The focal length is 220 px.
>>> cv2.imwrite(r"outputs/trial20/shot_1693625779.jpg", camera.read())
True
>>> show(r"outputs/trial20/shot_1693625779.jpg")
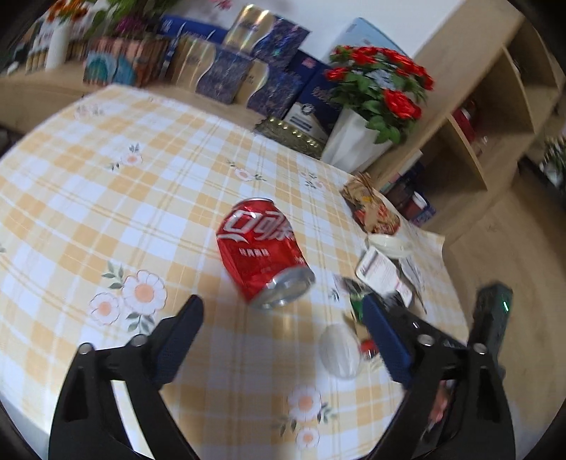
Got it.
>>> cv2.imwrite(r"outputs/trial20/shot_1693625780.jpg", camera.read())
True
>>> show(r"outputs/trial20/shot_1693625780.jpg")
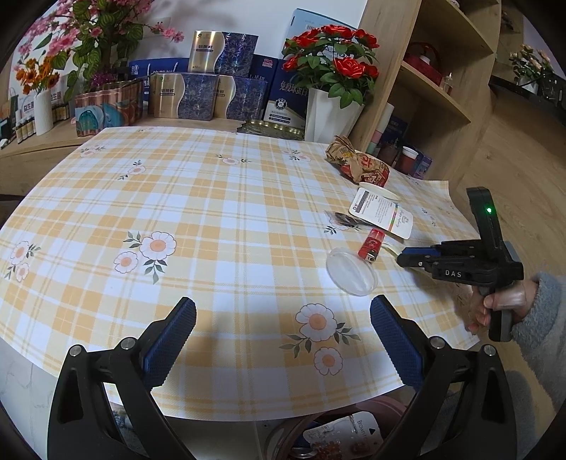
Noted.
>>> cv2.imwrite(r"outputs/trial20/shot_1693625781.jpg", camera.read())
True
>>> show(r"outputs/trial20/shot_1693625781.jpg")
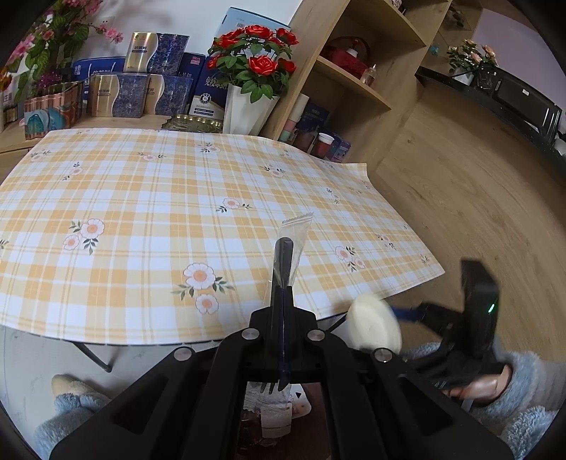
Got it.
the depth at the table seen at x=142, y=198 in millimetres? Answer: Seen from the camera, the table seen at x=142, y=198 lies at a depth of 292 mm.
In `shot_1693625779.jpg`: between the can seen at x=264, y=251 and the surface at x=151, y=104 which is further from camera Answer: Between the can seen at x=264, y=251 and the surface at x=151, y=104, the more distant from the lens is the surface at x=151, y=104.
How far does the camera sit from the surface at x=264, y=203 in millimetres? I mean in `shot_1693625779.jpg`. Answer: The range from the camera to the surface at x=264, y=203 is 210 mm.
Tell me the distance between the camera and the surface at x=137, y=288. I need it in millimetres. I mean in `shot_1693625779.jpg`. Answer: Relative to the camera, the surface at x=137, y=288 sits at a depth of 146 mm.
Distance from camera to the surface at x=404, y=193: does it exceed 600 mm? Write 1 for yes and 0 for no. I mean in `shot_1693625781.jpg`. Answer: 1
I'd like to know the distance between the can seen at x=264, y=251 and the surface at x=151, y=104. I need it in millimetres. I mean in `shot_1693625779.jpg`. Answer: The direct distance between the can seen at x=264, y=251 and the surface at x=151, y=104 works out to 377 mm.
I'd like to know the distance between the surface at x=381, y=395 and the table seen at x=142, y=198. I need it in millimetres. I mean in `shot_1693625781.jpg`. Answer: The 3D distance between the surface at x=381, y=395 and the table seen at x=142, y=198 comes to 366 mm.
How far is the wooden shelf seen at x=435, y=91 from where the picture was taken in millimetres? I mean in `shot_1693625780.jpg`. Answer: Measured from the camera, the wooden shelf seen at x=435, y=91 is 457 mm away.
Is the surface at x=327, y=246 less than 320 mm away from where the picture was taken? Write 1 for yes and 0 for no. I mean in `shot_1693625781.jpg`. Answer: 0
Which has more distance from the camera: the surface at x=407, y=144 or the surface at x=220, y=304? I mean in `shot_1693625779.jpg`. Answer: From the camera's viewpoint, the farther of the surface at x=220, y=304 and the surface at x=407, y=144 is the surface at x=407, y=144.
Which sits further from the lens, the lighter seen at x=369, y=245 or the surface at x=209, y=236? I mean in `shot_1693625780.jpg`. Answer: Of the surface at x=209, y=236 and the lighter seen at x=369, y=245, the one with the larger depth is the lighter seen at x=369, y=245.
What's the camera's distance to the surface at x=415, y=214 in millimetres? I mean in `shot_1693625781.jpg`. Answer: The range from the camera to the surface at x=415, y=214 is 758 mm.
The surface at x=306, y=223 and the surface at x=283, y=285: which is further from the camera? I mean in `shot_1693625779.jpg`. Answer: Of the pair the surface at x=306, y=223 and the surface at x=283, y=285, the one farther out is the surface at x=306, y=223.
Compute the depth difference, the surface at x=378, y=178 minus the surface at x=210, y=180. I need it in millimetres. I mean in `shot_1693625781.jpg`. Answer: Measured from the camera, the surface at x=378, y=178 sits behind the surface at x=210, y=180 by 520 mm.
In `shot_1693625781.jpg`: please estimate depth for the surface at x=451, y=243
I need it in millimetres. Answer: Looking through the camera, the surface at x=451, y=243 is about 620 mm away.
